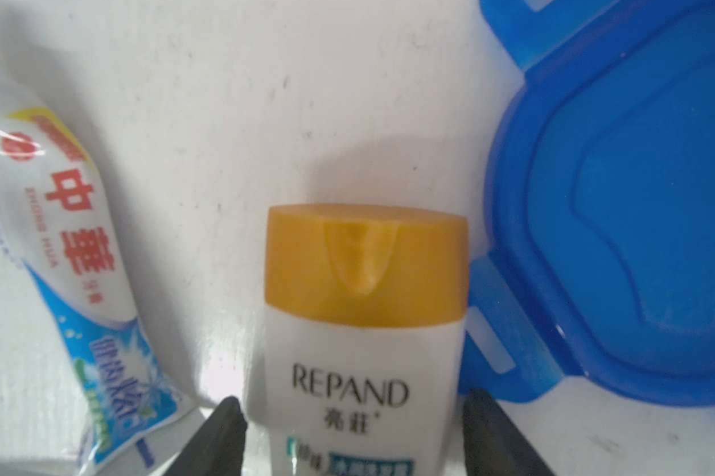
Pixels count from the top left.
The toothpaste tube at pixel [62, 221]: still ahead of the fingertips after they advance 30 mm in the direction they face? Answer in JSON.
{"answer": false}
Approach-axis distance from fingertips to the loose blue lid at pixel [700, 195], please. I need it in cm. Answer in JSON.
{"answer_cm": 0.8}
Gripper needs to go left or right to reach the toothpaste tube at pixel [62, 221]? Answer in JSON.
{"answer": "left"}
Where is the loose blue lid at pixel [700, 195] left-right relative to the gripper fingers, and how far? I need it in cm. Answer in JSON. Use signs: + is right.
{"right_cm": 7.5}
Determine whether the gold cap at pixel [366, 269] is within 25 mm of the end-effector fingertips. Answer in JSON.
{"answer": false}
